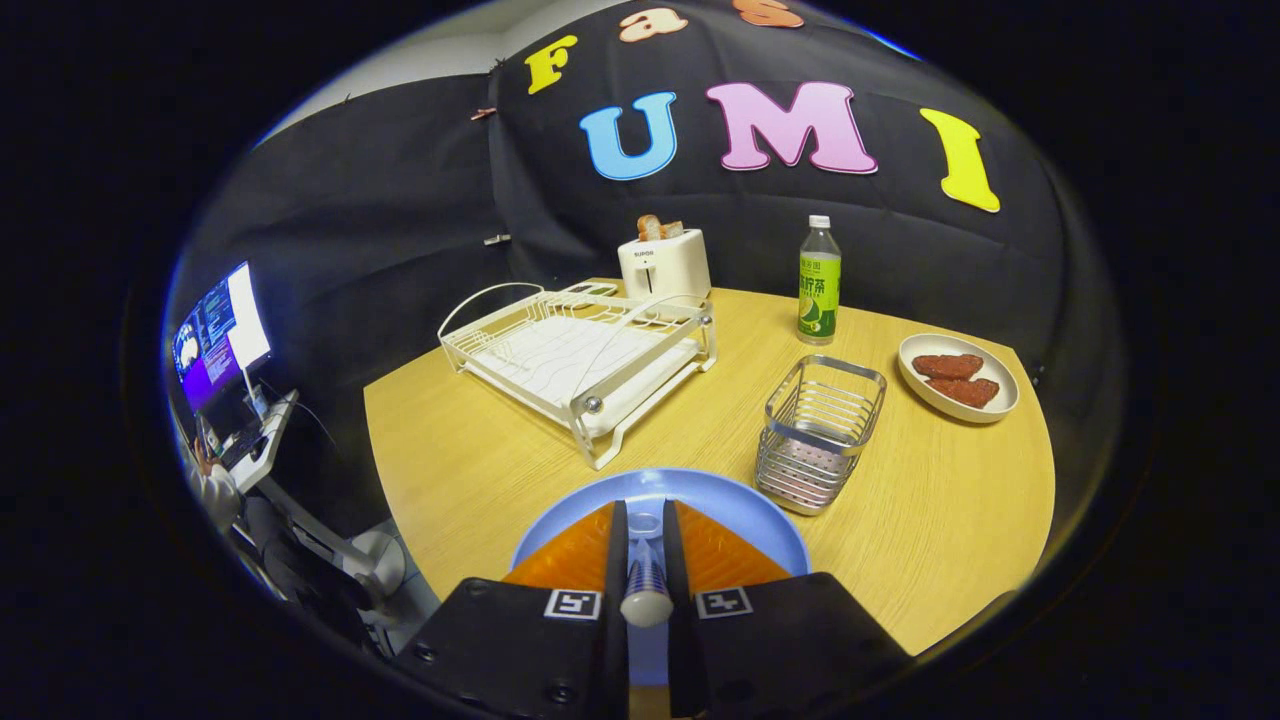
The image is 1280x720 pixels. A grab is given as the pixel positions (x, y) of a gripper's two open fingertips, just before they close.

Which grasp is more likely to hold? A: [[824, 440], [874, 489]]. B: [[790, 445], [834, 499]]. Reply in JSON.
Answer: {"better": "A", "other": "finger_hits_object"}

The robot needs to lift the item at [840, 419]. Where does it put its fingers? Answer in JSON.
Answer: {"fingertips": [[756, 424], [876, 443]]}

